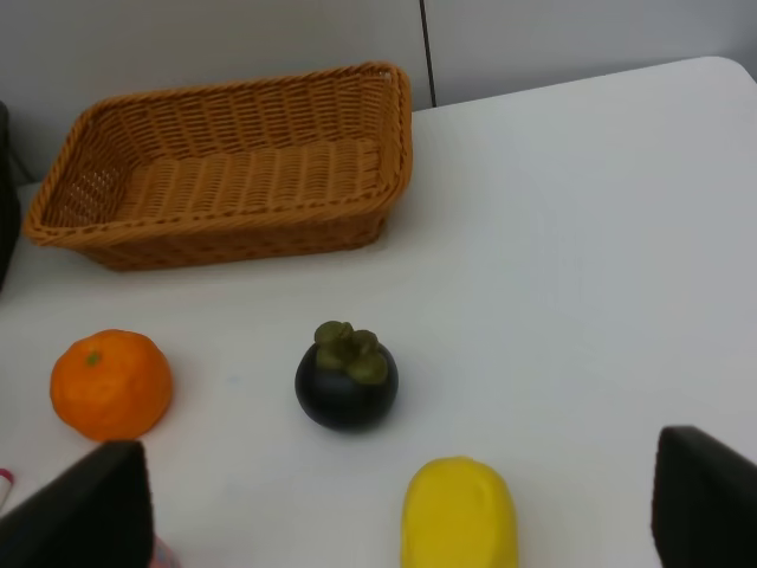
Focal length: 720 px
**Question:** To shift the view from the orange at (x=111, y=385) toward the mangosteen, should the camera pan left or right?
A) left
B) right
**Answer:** B

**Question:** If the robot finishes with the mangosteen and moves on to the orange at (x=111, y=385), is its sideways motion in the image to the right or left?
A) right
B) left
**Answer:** B

